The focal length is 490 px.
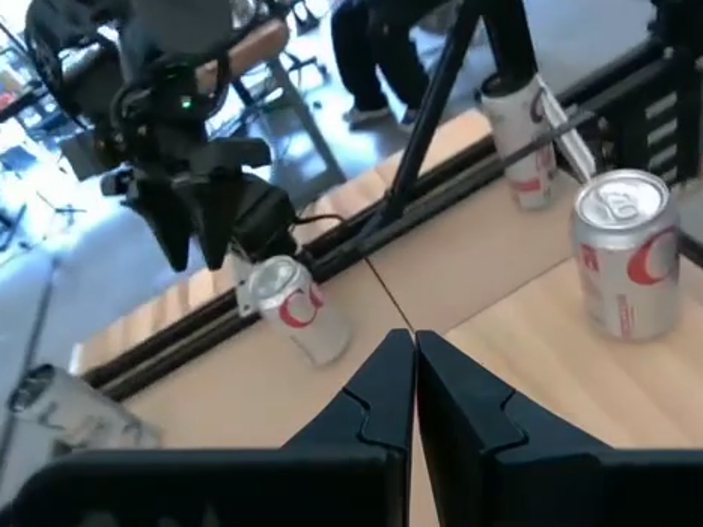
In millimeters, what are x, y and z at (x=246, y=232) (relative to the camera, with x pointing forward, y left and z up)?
(536, 114, 33)

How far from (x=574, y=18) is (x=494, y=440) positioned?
2.692 metres

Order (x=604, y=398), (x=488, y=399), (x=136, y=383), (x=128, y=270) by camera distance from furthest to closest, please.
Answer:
1. (x=128, y=270)
2. (x=136, y=383)
3. (x=604, y=398)
4. (x=488, y=399)

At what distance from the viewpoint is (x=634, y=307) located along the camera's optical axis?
12.65 inches

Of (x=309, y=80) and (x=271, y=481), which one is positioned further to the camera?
(x=309, y=80)

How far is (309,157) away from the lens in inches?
95.85

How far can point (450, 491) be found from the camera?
75 mm

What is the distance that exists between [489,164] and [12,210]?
14.582 ft

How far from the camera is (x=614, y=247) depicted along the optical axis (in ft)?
0.955

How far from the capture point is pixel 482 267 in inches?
21.35

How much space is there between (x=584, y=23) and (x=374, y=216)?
2.101 metres

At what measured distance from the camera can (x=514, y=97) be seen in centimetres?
45.9

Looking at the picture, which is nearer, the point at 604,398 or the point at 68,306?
the point at 604,398

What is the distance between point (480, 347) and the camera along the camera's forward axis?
41.5cm

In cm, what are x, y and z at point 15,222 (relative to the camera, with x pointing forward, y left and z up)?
(402.1, 273.4, 33.7)

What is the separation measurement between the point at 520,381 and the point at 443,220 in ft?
0.964

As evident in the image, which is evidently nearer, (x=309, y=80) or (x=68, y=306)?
(x=68, y=306)

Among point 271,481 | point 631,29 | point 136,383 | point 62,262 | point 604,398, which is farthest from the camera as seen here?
point 62,262

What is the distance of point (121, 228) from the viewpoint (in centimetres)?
316.5

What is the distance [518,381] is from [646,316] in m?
0.104

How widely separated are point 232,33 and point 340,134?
7.548 feet

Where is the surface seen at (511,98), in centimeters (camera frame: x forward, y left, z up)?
(45.9, -15.2, 15.7)

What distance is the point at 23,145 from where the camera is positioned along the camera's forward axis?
3.856m
